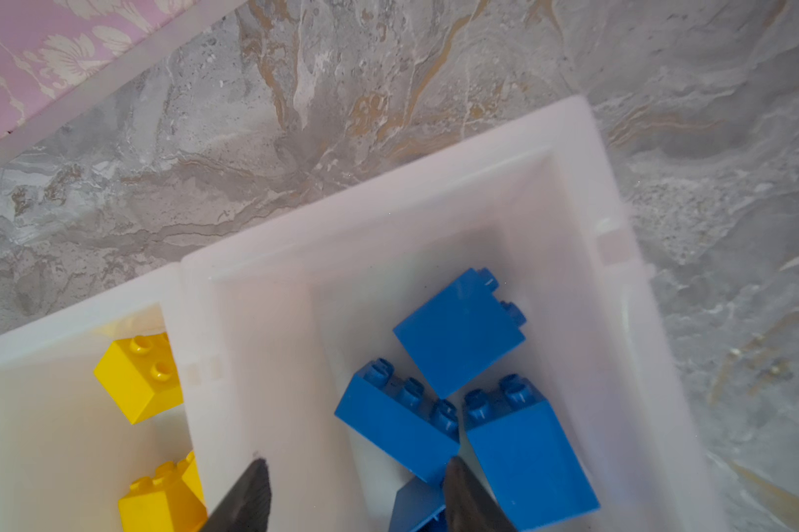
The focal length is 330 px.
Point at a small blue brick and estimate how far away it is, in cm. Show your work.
Location: (517, 440)
Endpoints: (485, 474), (565, 435)
Apparent span = √((565 - 485)² + (474 - 435)²) = 89 px
Real span ≈ 3.1 cm
Depth = focal length × real span / apparent span = 330 × 3.1 / 89 = 11.5 cm
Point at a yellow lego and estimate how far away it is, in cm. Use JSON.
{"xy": [136, 372], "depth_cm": 14.7}
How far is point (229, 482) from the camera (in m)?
0.100
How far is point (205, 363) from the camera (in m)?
0.103
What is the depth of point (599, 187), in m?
0.077
